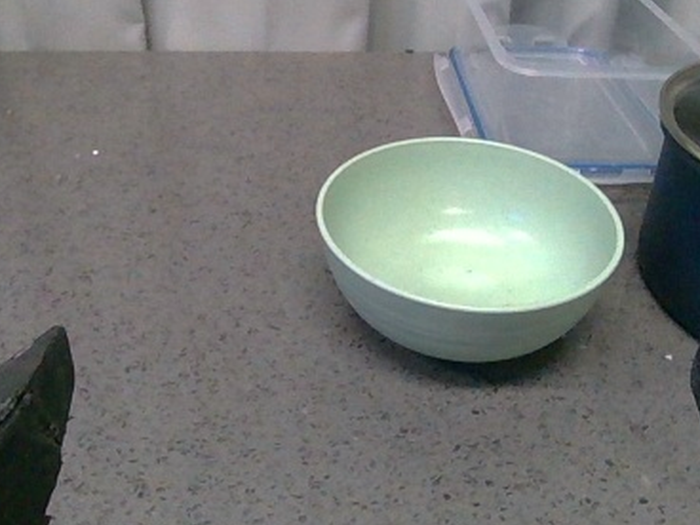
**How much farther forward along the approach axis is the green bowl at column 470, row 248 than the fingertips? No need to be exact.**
Approx. 252 millimetres.

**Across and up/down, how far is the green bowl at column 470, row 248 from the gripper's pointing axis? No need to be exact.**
78 millimetres to the right, then 163 millimetres down.

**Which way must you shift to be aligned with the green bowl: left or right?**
Right.

